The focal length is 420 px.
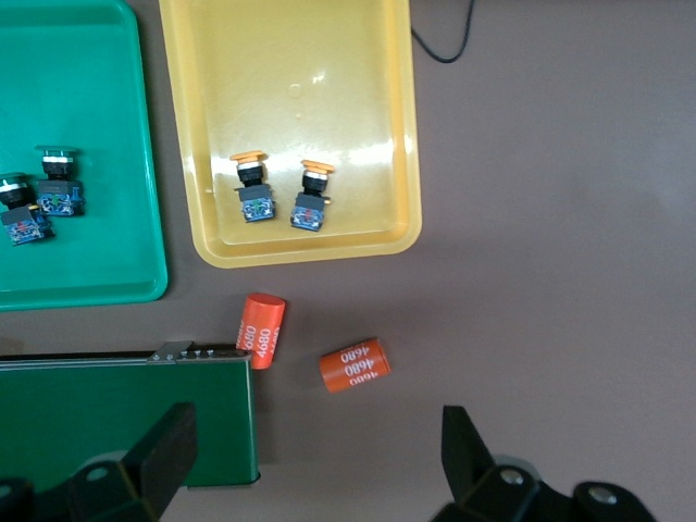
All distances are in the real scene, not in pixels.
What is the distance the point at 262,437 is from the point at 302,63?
18.52 inches

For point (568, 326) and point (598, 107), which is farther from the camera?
point (568, 326)

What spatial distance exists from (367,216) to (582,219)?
27.3 centimetres

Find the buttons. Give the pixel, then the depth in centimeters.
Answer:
(252, 188), 47.7 centimeters

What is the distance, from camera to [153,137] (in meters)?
0.491

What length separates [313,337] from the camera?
538mm

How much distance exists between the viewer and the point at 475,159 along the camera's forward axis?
510mm

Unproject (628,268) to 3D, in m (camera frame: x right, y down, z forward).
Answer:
(0.360, 0.007, 0.541)

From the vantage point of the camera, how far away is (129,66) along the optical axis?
477 millimetres

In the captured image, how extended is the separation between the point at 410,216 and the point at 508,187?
132mm

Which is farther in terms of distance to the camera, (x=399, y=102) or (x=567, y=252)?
(x=567, y=252)

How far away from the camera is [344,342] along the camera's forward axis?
1.773 ft

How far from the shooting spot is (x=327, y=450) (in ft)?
1.843

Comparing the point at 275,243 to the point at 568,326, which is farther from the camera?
the point at 568,326

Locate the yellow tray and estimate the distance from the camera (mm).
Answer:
(295,65), 483 mm

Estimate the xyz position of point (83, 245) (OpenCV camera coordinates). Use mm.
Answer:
(-324, -21, 506)

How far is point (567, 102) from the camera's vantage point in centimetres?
50.5

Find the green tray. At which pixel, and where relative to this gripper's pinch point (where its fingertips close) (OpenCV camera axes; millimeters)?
(76, 65), offset (-302, -284, 311)

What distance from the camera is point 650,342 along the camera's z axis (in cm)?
55.9

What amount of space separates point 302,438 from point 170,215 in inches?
13.11
